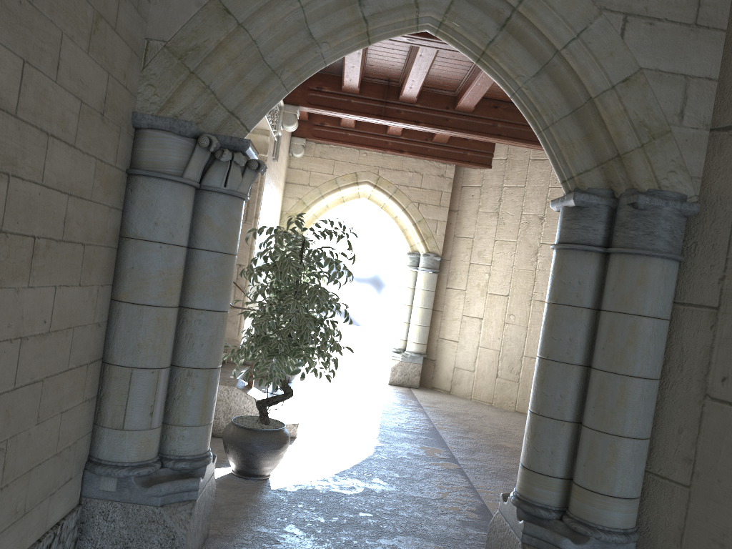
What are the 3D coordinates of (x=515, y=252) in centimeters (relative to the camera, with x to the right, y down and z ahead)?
(182, -63, 774)

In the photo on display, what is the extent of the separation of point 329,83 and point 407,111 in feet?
2.73

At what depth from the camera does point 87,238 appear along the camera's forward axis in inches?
80.0

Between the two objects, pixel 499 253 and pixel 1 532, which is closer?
pixel 1 532

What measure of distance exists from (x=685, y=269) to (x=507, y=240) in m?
5.39

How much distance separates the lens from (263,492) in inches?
141

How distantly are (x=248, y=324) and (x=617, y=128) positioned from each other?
15.4 ft

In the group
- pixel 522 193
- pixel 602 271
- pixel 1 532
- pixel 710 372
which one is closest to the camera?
pixel 1 532

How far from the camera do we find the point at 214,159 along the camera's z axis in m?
2.45

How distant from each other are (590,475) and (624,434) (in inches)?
8.0

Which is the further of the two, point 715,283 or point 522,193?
point 522,193

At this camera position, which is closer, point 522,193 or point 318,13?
point 318,13

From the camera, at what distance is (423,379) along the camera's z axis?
8507 millimetres

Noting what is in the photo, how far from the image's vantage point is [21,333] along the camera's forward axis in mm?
1684

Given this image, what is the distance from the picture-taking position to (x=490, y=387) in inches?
308

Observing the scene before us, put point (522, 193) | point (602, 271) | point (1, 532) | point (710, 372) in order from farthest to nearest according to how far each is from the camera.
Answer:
point (522, 193), point (602, 271), point (710, 372), point (1, 532)

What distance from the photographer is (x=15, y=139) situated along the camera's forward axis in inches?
59.6

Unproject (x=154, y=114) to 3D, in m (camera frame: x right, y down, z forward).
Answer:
(-0.77, -0.69, 2.31)

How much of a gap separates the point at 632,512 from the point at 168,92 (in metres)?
2.34

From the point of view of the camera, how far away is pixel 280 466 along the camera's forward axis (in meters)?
4.10

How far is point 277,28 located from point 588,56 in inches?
46.1

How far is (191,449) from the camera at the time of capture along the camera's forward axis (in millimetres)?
2509

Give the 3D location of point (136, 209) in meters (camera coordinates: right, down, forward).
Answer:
(-0.82, -0.34, 2.28)
